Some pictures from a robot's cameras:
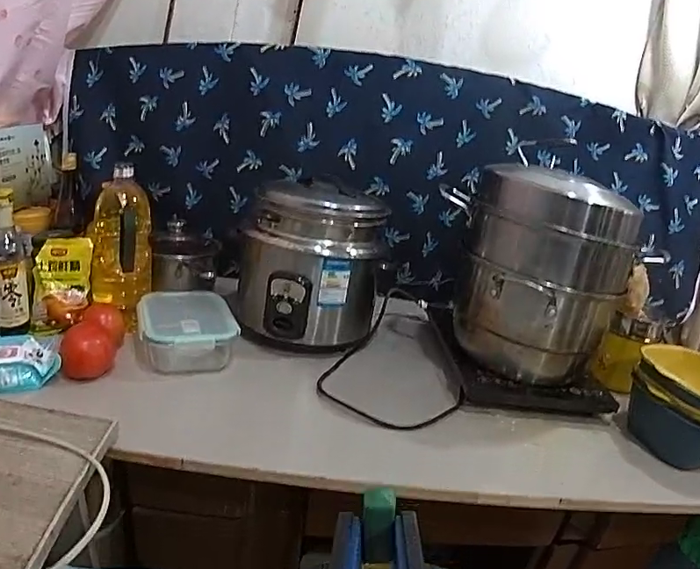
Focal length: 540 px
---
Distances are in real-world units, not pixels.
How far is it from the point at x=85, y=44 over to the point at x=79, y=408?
roughly 88.4 centimetres

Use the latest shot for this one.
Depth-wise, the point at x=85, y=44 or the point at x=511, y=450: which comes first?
The point at x=511, y=450 sits closer.

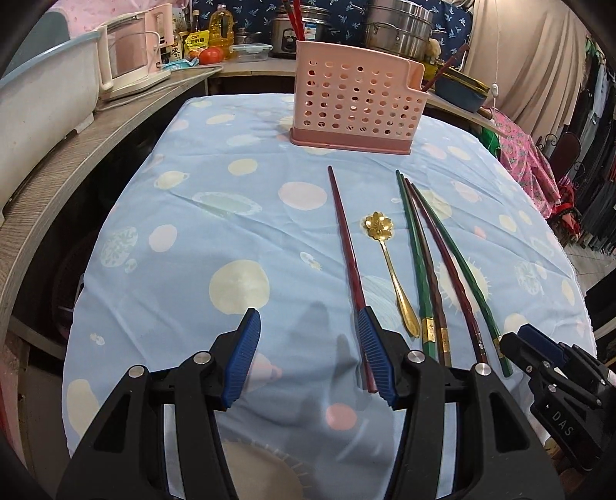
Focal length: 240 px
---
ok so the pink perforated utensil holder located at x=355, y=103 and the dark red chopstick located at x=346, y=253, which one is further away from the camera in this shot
The pink perforated utensil holder, I'd say.

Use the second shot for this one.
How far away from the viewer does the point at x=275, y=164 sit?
Approximately 26.5 centimetres.

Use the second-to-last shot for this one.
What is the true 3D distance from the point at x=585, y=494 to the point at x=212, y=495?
53.4 centimetres

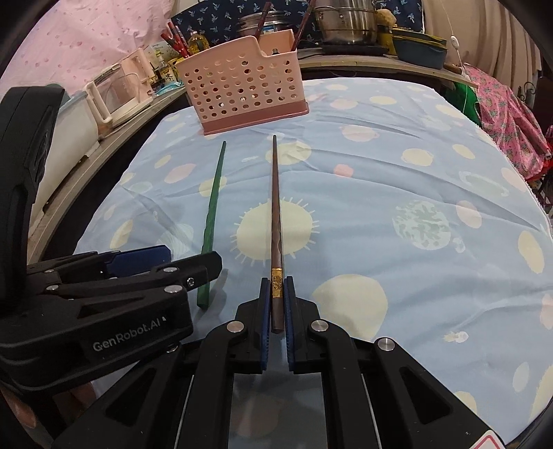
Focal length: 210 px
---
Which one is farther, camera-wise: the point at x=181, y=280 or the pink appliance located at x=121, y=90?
Probably the pink appliance located at x=121, y=90.

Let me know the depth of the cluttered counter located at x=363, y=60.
Looks like 50.2 centimetres.

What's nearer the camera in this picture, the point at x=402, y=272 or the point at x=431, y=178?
Should be the point at x=402, y=272.

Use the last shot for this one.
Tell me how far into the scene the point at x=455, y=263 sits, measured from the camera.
Maybe 11.4 centimetres.

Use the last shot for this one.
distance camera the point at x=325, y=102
31.8 centimetres, roughly.

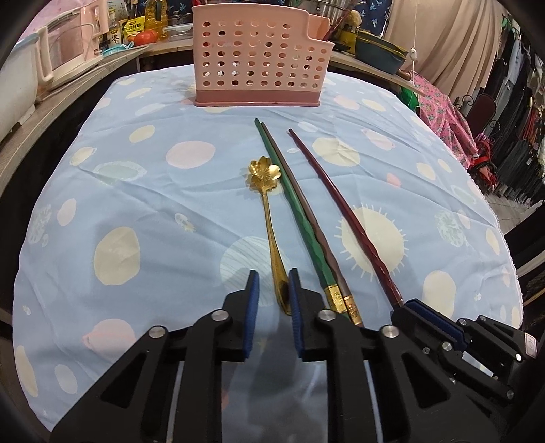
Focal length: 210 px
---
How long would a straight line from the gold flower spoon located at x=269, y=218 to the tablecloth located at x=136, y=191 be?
About 11.6 centimetres apart.

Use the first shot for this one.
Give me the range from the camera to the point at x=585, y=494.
Roughly 63.1 centimetres.

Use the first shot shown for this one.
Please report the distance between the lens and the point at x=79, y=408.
Roughly 64.3 centimetres.

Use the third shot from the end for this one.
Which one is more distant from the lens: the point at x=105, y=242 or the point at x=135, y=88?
The point at x=135, y=88 is more distant.

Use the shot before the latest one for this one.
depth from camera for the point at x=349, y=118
It's about 26.1 centimetres away.

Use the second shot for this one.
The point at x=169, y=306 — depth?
Depth: 15.0 centimetres.

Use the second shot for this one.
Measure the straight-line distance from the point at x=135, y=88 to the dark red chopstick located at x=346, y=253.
~54.7 centimetres

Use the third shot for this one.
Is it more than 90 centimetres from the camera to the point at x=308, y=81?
nope

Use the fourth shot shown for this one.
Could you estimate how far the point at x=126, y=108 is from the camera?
Estimated at 23.6 centimetres.

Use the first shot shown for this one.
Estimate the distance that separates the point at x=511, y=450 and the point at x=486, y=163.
~61.1 centimetres

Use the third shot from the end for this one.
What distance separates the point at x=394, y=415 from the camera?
11.7 centimetres.

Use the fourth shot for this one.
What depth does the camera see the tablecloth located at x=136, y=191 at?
It's about 15.1 centimetres away.

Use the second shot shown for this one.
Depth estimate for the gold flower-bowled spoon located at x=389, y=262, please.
The camera is 19.3 centimetres from the gold flower-bowled spoon located at x=389, y=262.

